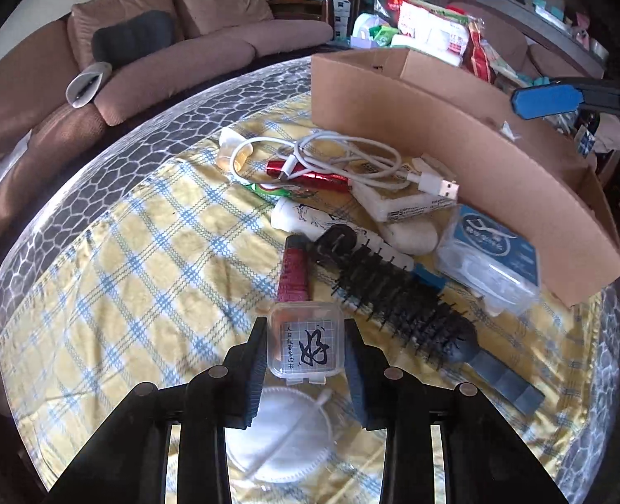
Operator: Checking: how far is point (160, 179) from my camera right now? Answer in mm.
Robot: 206 millimetres
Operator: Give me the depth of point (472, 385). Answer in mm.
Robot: 63 millimetres
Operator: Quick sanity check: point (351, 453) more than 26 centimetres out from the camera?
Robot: Nope
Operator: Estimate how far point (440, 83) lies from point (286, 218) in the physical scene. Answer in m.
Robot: 0.36 metres
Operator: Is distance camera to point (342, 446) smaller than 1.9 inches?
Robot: Nope
